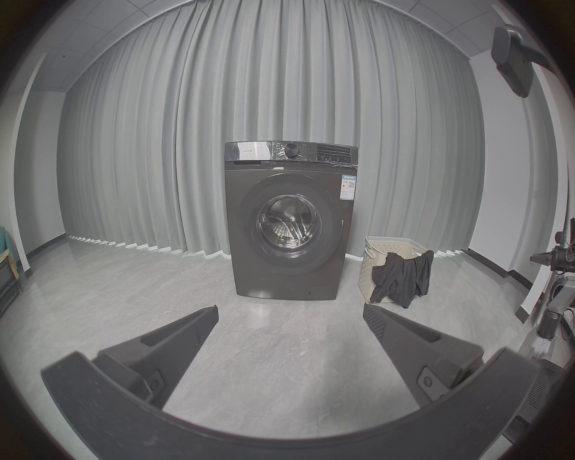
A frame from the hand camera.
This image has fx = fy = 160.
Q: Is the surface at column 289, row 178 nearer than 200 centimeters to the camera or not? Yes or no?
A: yes
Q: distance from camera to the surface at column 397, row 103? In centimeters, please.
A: 90.8
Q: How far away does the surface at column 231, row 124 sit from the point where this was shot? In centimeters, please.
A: 103.4
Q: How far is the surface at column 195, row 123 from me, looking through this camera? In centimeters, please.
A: 96.4
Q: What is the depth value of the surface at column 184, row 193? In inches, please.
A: 45.2
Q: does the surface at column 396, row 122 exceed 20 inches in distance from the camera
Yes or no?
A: yes
